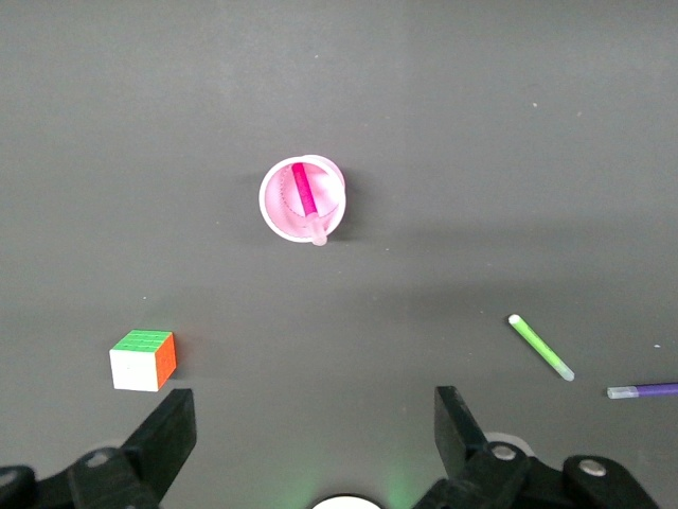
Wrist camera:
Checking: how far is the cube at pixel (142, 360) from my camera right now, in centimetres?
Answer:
54.2 centimetres, roughly.
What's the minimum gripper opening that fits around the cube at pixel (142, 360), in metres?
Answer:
Close to 0.087 metres.
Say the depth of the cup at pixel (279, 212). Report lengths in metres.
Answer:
Looks like 0.479 metres.
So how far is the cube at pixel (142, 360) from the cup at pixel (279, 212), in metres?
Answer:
Close to 0.276 metres.
